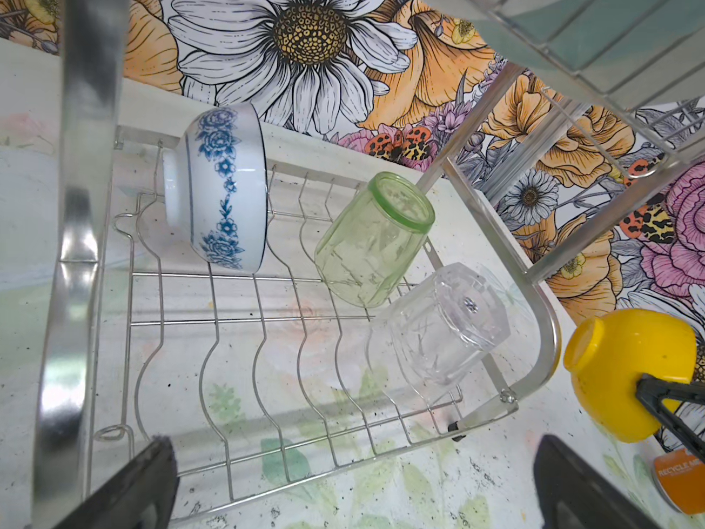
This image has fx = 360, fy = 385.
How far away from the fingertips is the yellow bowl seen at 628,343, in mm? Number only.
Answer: 295
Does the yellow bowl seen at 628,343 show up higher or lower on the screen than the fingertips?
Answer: higher
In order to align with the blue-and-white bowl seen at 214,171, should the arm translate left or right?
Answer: left
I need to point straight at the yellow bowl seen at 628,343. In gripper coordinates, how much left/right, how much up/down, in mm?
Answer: right 220, down 105
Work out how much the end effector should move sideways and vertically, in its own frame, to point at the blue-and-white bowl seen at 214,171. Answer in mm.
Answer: left 84, up 30
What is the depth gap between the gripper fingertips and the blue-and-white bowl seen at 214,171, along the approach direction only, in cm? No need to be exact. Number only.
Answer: 16
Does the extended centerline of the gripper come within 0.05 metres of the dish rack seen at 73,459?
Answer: no
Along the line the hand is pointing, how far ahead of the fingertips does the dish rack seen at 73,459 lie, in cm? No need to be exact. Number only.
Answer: 1
